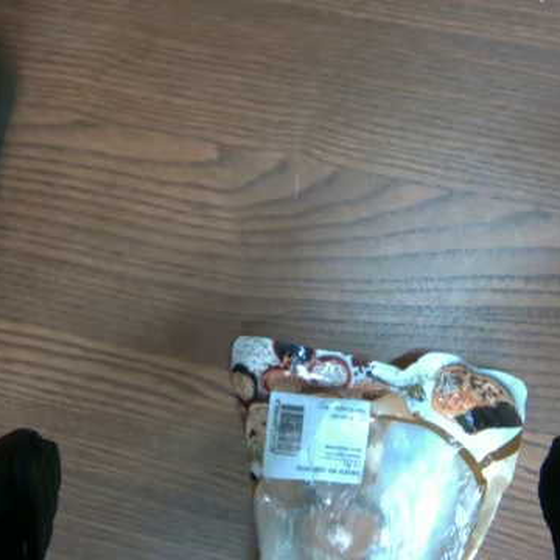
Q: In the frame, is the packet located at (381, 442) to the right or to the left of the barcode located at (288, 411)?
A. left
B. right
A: B.
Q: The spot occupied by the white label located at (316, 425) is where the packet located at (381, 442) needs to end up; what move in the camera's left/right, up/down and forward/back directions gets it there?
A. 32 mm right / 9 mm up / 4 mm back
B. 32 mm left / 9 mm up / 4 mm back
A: B.
